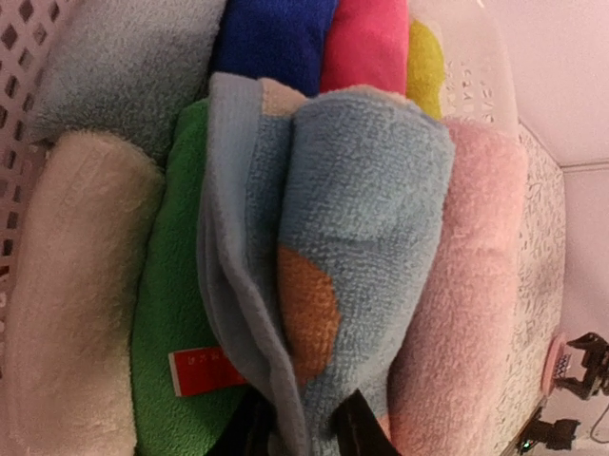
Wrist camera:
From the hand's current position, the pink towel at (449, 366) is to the right.
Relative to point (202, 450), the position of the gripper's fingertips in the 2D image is higher.
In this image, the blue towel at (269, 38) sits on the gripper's left.
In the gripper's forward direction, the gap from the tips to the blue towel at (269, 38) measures 7 cm.
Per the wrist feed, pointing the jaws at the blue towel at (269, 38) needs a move up.
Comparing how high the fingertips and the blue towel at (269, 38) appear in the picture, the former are lower.
